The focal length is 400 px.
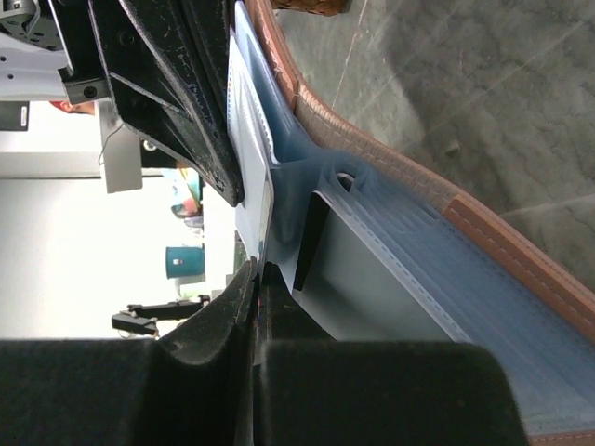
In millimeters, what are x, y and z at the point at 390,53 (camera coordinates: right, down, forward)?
(43, -79, 190)

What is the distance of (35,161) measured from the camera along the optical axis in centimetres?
339.9

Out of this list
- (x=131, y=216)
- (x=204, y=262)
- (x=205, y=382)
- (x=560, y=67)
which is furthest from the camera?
(x=131, y=216)

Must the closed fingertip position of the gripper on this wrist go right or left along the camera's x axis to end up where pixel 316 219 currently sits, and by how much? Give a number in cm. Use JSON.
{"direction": "right", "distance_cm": 1.9}

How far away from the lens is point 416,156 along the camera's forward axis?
0.170 meters

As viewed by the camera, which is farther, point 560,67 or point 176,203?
point 176,203

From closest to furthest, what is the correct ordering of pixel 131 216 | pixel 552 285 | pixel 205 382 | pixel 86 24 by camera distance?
1. pixel 205 382
2. pixel 552 285
3. pixel 86 24
4. pixel 131 216

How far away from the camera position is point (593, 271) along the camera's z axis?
94mm

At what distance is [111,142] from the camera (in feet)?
3.399

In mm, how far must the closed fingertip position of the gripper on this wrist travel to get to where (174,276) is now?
2904

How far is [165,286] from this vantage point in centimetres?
294.2

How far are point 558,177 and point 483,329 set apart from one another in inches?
1.95

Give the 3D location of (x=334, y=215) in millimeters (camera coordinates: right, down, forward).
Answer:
(10, -2, 108)

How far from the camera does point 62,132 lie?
3439 mm

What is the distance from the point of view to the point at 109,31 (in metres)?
0.153

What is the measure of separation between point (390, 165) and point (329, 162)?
0.015 m

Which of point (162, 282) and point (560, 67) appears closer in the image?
point (560, 67)

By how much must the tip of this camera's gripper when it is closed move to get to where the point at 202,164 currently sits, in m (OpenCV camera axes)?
(-0.025, -0.041, 0.011)

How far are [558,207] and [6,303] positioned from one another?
11.644 ft

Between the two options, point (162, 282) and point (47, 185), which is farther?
point (47, 185)

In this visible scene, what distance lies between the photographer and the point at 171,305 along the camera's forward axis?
1.127 m

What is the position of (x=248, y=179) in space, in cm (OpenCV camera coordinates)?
(-1.6, -1.4, 13.3)

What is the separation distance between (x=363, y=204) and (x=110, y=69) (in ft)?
0.422

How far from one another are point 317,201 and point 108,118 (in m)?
1.092

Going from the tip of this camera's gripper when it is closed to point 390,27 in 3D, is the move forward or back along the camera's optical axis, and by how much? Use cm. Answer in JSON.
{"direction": "forward", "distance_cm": 3.8}

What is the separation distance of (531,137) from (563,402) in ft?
0.222

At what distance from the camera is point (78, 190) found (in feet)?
11.188
